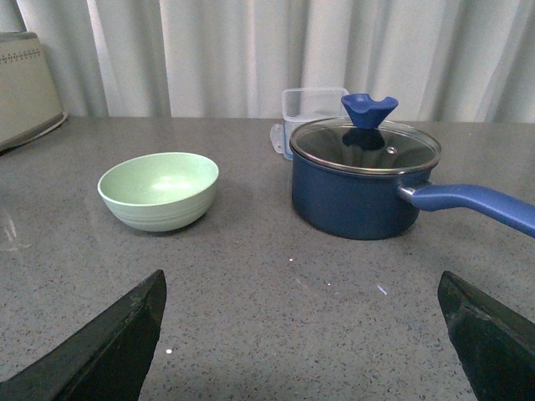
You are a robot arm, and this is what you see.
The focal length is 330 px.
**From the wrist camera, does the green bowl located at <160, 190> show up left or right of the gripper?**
left

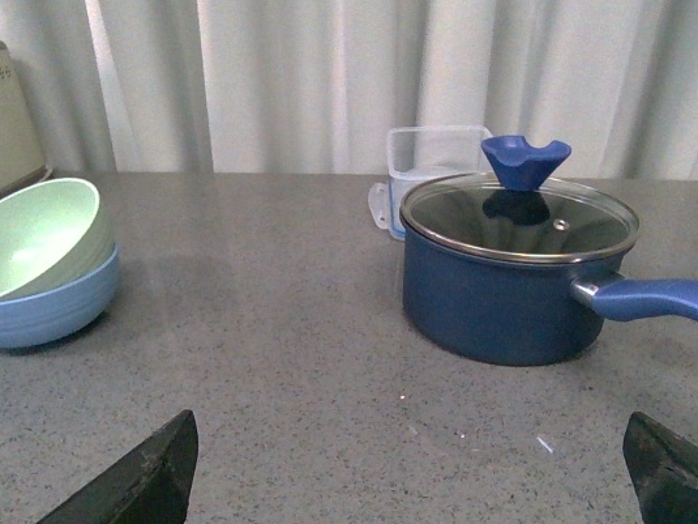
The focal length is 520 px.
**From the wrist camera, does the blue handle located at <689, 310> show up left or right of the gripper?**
right

